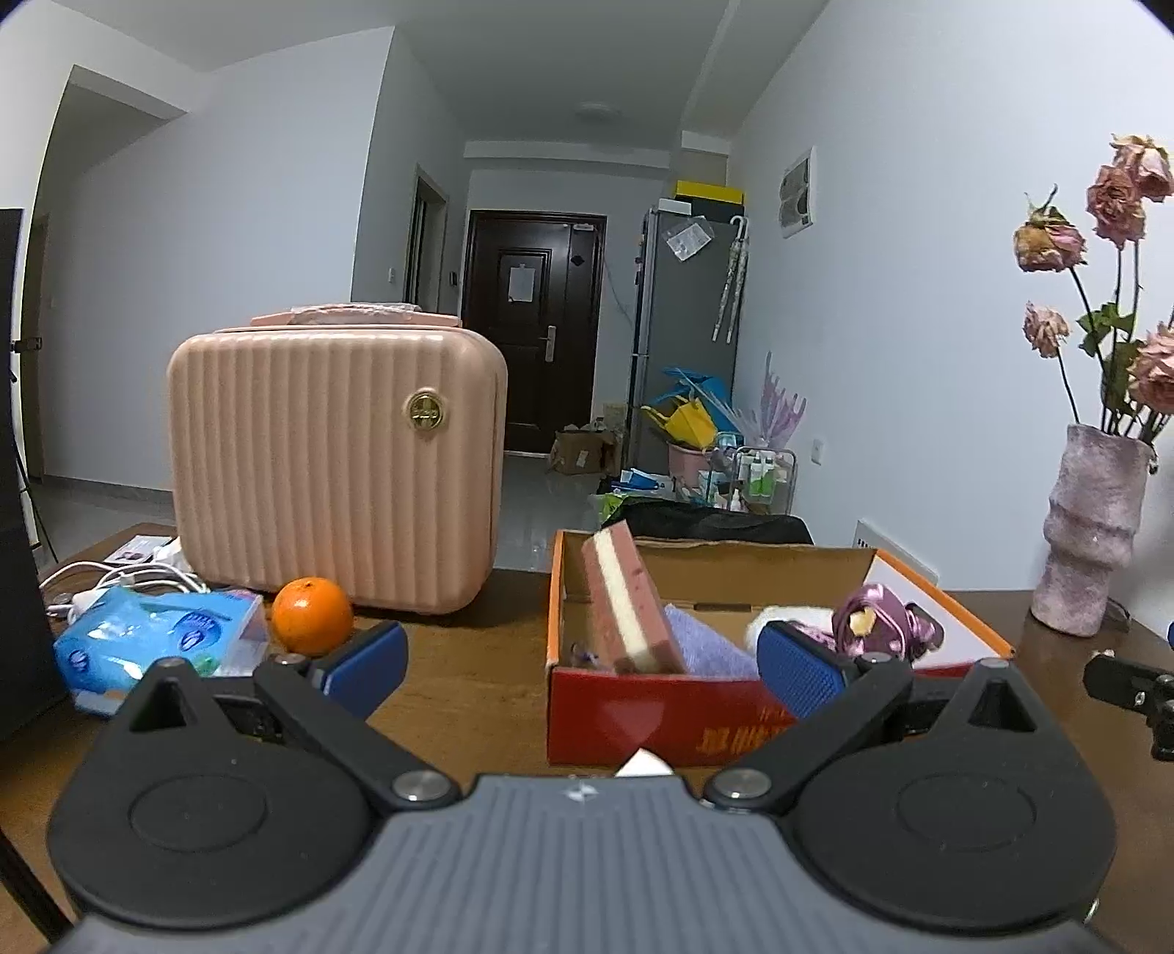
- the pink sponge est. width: 1.5 inches
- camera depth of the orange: 14.1 inches
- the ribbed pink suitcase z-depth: 15.6 inches
